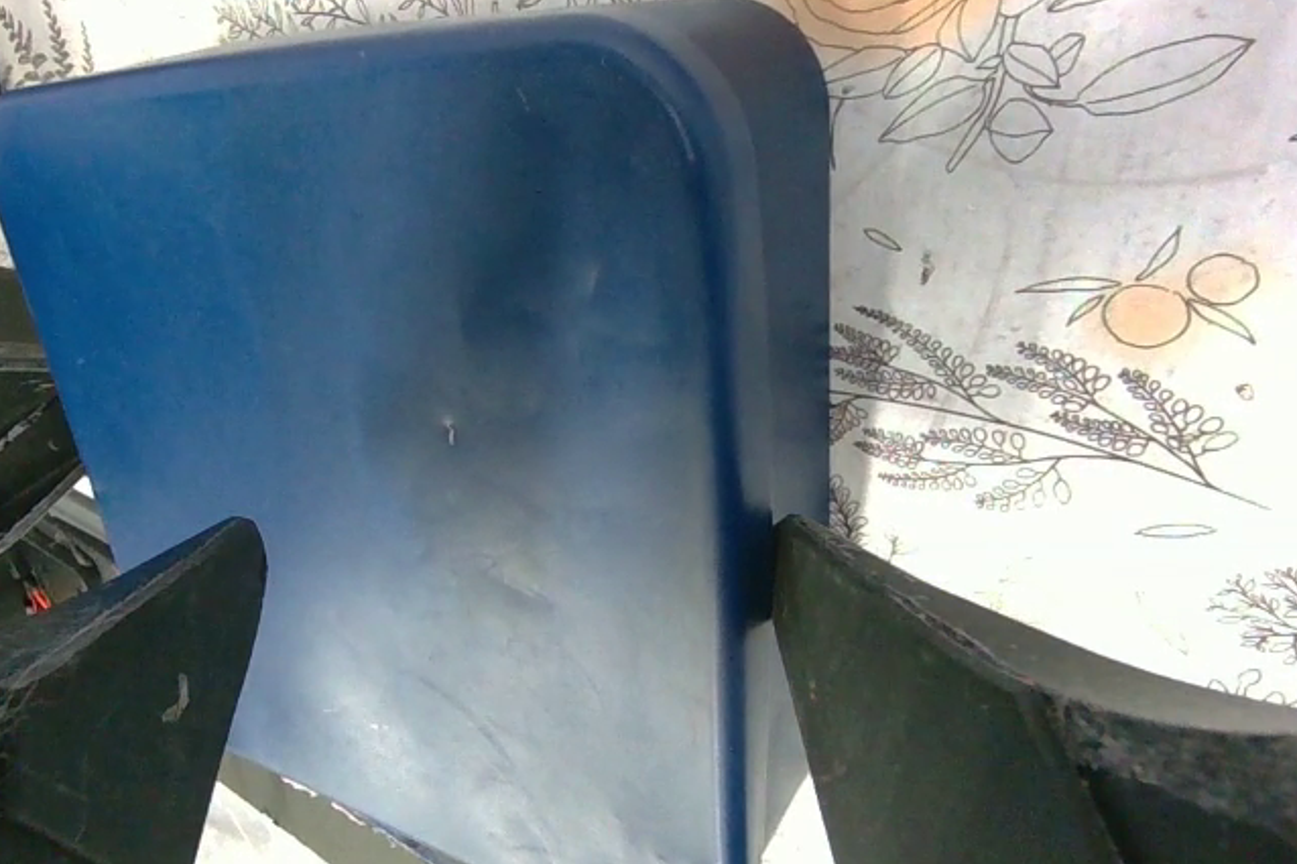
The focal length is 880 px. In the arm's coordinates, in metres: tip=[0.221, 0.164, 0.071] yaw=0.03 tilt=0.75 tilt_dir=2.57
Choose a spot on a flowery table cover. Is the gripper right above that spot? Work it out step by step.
Flowery table cover: at (1100, 78)
Where the gripper would land: (525, 522)
Error right in the image ≈ 0.060 m
Error up in the image ≈ 0.070 m
Image right, in the arm's axes = (cos(yaw), sin(yaw)) = (cos(0.03), sin(0.03)) = (1.000, 0.030)
Image up, in the arm's axes = (-sin(yaw), cos(yaw)) = (-0.030, 1.000)
Move = error right * image right + error up * image up = 0.060 * (1.000, 0.030) + 0.070 * (-0.030, 1.000) = (0.058, 0.072) m
New position = tip + move = (0.221, 0.164) + (0.058, 0.072) = (0.279, 0.236) m
Length of the move = sqrt(0.058^2 + 0.072^2) = 0.092 m
Lined up (within 0.02 m)? 0.092 >= 0.02, so no
